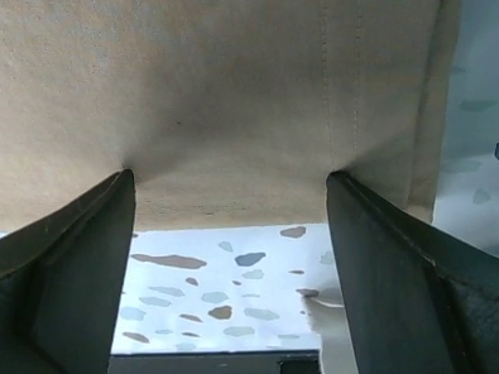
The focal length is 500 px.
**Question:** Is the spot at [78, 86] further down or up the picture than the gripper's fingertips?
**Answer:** Up.

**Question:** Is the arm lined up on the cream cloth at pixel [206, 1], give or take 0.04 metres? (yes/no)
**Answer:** No.

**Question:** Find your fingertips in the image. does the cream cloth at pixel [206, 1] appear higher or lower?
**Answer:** Higher.

